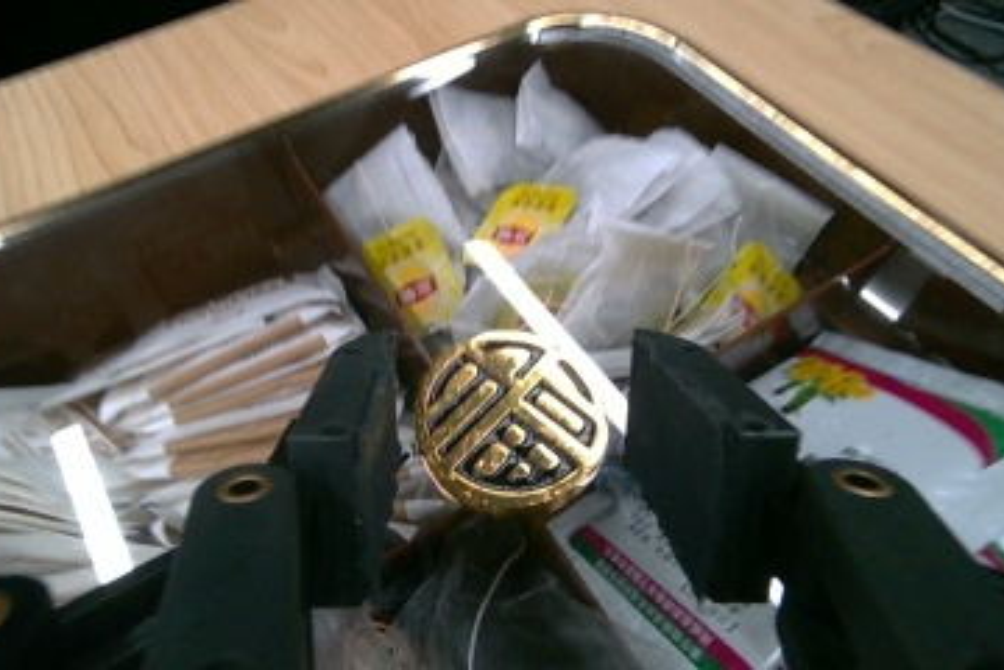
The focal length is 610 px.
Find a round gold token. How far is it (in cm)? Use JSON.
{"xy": [508, 420], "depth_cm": 9.2}
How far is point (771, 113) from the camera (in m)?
0.177
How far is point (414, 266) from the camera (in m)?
0.180
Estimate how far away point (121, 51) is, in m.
0.315
